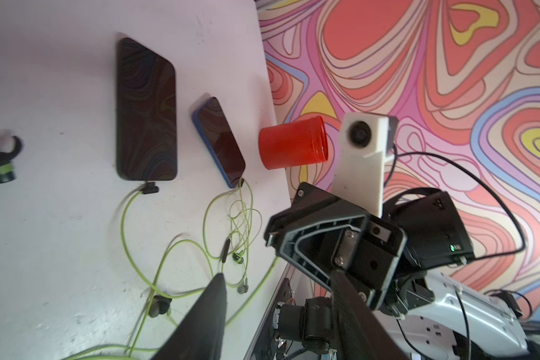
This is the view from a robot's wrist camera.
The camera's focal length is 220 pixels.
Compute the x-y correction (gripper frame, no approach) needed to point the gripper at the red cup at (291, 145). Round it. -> right: 1 in and down: 4 in
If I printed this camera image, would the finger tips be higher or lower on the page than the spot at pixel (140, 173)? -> lower
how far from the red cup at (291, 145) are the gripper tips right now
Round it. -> 16 in
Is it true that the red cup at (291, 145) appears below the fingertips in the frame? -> no
